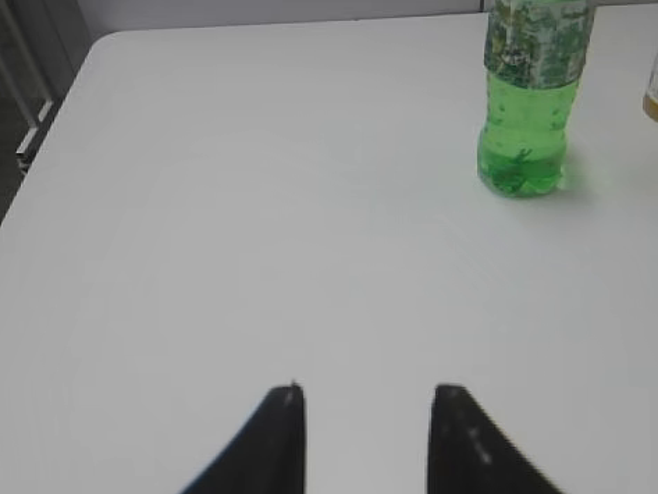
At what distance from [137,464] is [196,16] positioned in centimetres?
44.7

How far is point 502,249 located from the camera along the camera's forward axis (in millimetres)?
442

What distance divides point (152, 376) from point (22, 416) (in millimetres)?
68

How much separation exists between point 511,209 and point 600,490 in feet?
0.656

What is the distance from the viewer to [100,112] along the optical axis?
0.565 metres

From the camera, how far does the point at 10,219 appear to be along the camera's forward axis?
482 millimetres

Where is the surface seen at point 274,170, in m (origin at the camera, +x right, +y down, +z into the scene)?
(-0.040, -0.057, 0.507)

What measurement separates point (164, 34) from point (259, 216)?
0.882 ft

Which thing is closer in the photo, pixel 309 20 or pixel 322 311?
pixel 322 311

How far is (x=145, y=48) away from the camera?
2.070 feet

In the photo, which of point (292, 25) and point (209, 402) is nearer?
point (209, 402)

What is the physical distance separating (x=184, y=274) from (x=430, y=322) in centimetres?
15.9

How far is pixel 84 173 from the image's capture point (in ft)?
1.681

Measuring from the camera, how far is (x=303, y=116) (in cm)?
55.2

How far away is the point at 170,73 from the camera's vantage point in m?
0.600

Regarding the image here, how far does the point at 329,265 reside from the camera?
1.442ft

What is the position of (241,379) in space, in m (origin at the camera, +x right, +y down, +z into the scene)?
(-0.049, 0.074, 0.383)

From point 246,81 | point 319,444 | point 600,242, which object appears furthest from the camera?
point 246,81

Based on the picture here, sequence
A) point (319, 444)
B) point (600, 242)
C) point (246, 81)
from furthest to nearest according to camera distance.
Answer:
point (246, 81) > point (600, 242) > point (319, 444)

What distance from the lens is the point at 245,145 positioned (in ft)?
1.731

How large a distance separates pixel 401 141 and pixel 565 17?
0.578ft

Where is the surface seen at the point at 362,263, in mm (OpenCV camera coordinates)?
(22, 11, 439)
